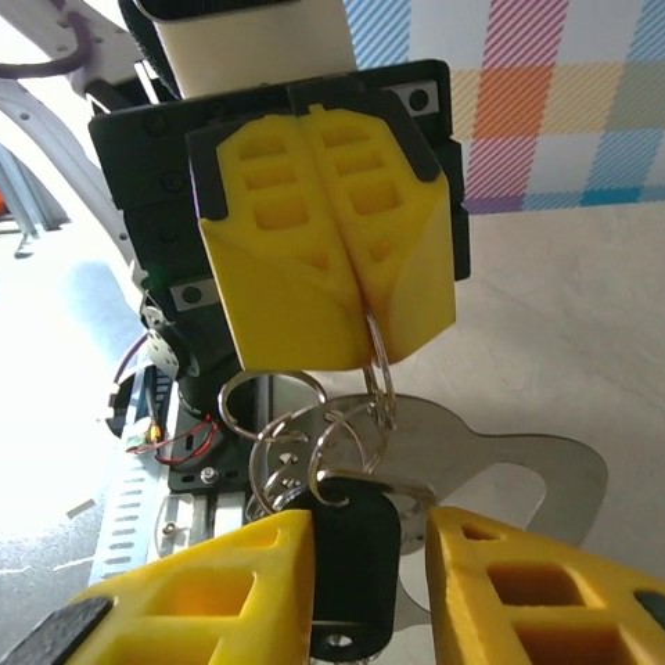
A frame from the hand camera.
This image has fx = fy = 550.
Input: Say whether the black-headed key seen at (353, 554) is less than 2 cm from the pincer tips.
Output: Yep
